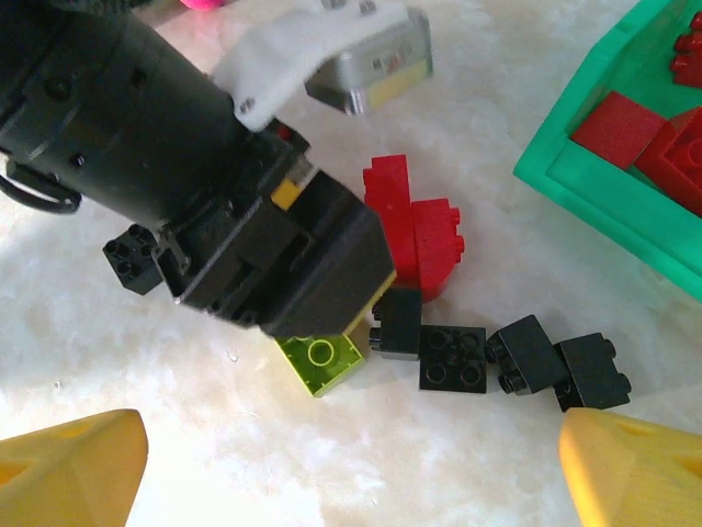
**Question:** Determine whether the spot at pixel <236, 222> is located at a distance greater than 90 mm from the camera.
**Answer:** yes

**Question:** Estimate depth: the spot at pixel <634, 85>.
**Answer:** 261 mm

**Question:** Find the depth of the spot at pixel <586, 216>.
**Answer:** 216 mm

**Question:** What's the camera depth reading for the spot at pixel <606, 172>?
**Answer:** 205 mm

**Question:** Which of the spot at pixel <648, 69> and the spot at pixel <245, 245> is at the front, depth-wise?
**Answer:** the spot at pixel <245, 245>

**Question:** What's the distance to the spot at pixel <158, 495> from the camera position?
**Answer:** 225 mm

